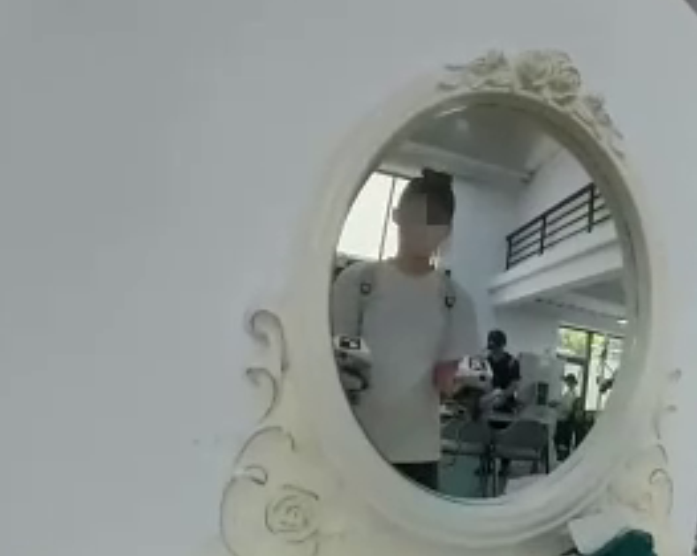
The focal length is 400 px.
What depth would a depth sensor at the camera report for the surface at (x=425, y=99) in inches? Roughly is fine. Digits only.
20
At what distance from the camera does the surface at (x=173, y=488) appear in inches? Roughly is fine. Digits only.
18
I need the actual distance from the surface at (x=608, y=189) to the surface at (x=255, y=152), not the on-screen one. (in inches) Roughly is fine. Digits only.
19
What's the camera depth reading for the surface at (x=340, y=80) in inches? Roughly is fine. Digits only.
21
